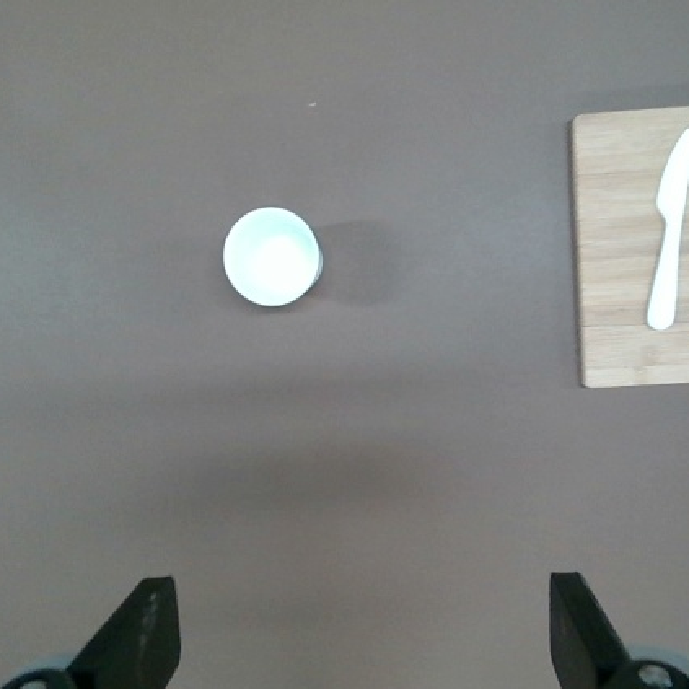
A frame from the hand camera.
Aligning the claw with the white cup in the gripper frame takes 0.09 m to the left and 0.10 m up.
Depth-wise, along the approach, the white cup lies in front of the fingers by 0.37 m.
